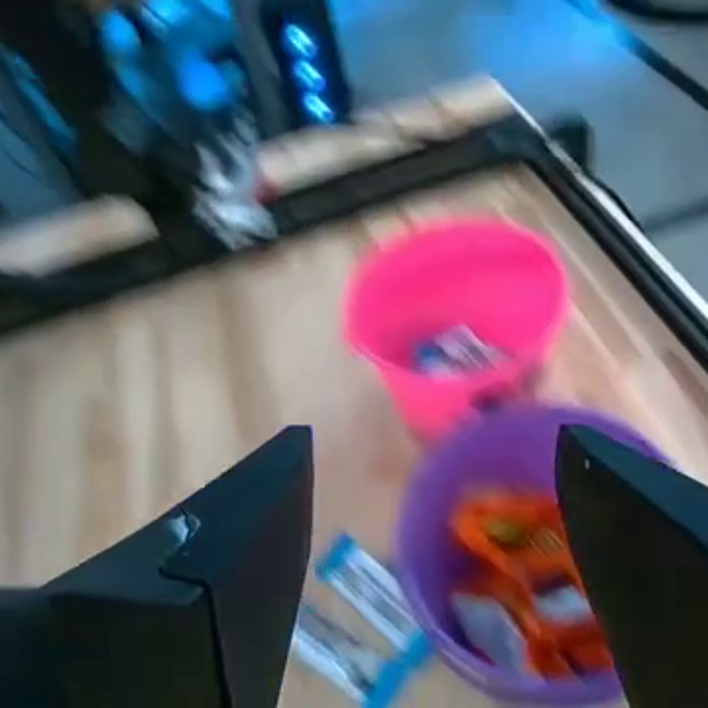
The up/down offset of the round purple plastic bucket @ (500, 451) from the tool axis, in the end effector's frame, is 12.8 cm down.
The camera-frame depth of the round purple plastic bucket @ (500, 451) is 37.1 cm.
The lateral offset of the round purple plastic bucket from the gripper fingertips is 5.3 cm to the right.
